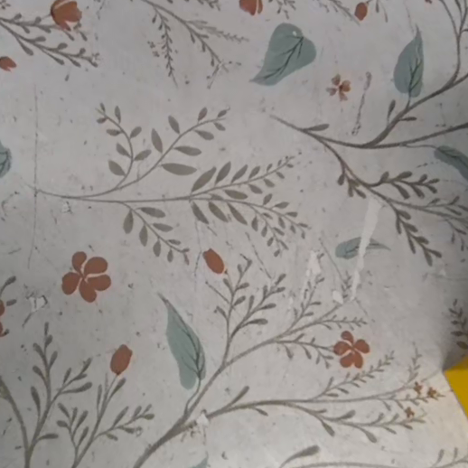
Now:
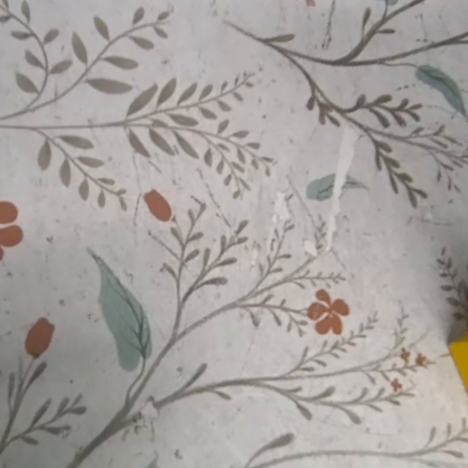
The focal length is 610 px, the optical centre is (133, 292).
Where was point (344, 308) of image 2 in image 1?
[365, 347]
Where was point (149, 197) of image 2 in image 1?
[207, 254]
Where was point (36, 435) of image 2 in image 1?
[116, 432]
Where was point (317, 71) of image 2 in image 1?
[347, 153]
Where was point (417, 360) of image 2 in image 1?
[429, 392]
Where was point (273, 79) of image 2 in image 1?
[310, 161]
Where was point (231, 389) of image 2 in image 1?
[268, 407]
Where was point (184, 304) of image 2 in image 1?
[232, 339]
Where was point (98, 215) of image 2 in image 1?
[167, 268]
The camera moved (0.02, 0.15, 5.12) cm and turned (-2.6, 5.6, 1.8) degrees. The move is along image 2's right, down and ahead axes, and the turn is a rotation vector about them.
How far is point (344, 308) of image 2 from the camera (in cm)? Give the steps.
In image 1: (365, 347)
Lens distortion: small
With the camera's turn undone = (365, 347) rotated by (2.6, -5.6, -1.8) degrees = (300, 312)
Disparity in x = 300 − 344 = -44 px
Pixels from centre = 300 − 133 = 167 px
Depth = (focal length × move right − pixels from centre × move ahead) / disparity = (610 × 0.02 − 167 × 5.12) / (-44) = (12.2 − 855.04) / (-44) = -842.84 / (-44) = 19.2 cm
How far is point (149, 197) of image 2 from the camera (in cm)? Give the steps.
In image 1: (207, 254)
Lens distortion: small, but non-square pixels can throw off triangulation
Depth ≈ 17.3 cm
